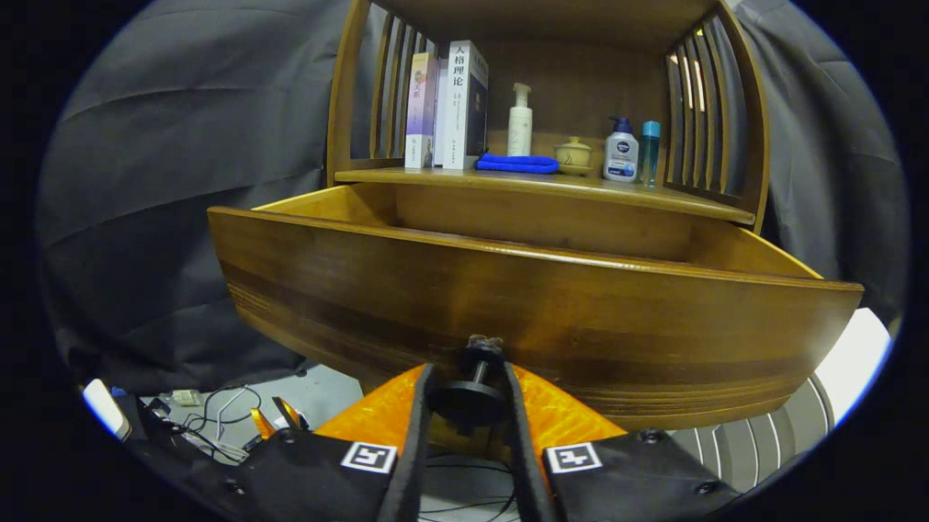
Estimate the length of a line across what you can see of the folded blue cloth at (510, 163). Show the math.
Physical span ≈ 13.2 cm
Edge pixels: (477, 161), (558, 166)
Span in the image = √((558 - 477)² + (166 - 161)²) = 81 px
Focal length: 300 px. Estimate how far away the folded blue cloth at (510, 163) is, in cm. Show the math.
Depth = focal length · physical span / span in the image = 300 · 13.2 / 81 = 48.9 cm
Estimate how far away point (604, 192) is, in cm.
27.4
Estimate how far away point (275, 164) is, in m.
0.729
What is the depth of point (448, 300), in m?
0.140
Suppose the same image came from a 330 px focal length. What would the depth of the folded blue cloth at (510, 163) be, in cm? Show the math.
Depth = focal length · physical span / span in the image = 330 · 13.2 / 81 = 53.8 cm
